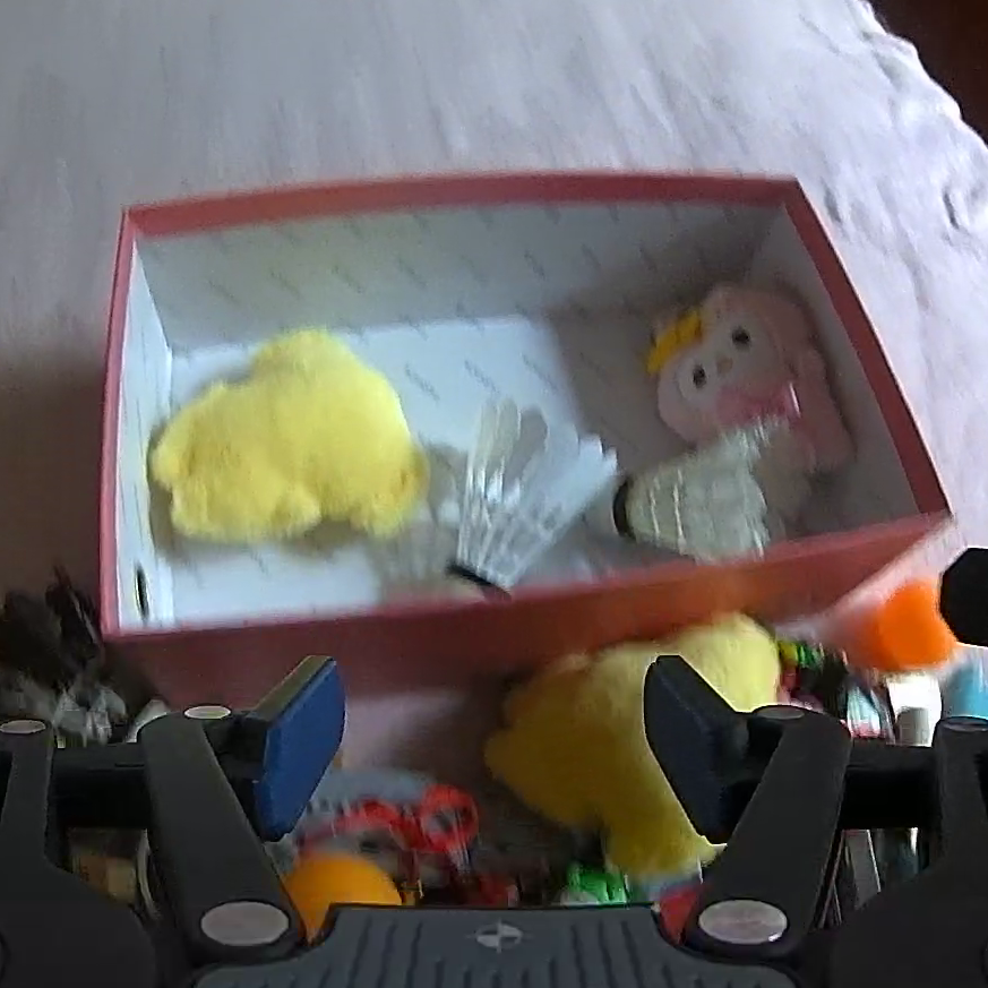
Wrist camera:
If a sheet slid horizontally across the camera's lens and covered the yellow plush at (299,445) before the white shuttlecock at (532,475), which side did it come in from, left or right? left
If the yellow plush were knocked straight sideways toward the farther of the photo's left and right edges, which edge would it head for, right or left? right
